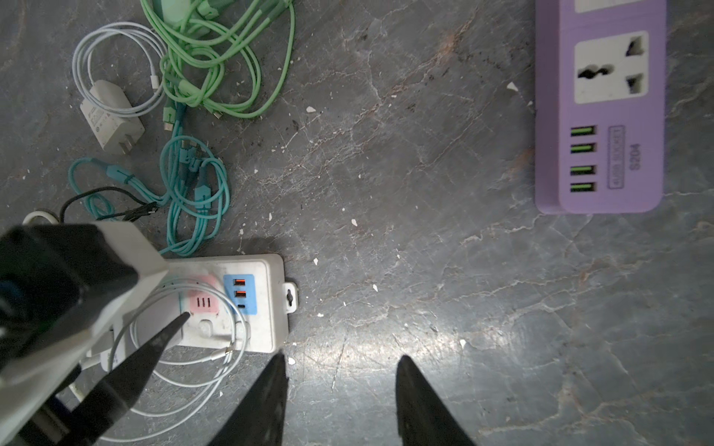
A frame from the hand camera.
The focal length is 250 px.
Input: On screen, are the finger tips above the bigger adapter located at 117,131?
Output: no
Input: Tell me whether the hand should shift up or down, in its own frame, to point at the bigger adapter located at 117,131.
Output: up
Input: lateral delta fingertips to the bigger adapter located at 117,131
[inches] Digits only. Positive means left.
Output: 9
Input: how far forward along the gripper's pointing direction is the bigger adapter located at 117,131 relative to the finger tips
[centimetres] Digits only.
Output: 22
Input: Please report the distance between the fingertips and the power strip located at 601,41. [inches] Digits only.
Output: 9
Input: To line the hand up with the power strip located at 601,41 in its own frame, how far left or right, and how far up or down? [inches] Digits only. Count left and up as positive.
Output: -6, 4
